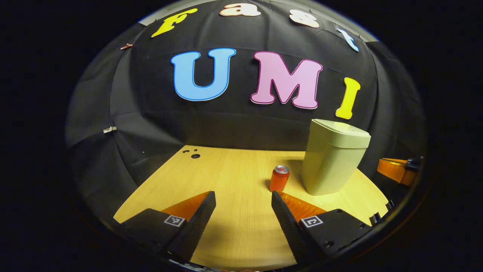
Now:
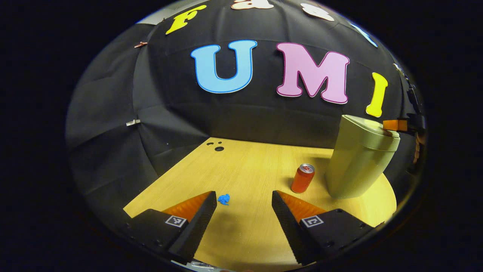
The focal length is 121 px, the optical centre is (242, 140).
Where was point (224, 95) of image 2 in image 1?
[200, 102]
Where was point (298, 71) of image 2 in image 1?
[271, 80]
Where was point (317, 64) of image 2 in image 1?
[291, 72]
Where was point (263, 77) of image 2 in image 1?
[239, 85]
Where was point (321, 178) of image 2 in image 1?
[296, 177]
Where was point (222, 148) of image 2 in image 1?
[199, 155]
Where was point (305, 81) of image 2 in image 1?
[277, 89]
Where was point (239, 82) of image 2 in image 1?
[215, 90]
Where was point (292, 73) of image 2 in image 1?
[266, 81]
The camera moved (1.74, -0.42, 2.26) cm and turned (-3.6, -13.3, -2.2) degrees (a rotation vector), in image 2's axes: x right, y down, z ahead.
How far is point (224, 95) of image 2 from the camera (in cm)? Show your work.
Same point in image 1: (200, 102)
Lens distortion: too large to triangulate
Estimated depth ≈ 56.3 cm
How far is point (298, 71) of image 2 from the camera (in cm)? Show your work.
Same point in image 1: (271, 80)
Lens distortion: too large to triangulate
Estimated depth ≈ 40.2 cm
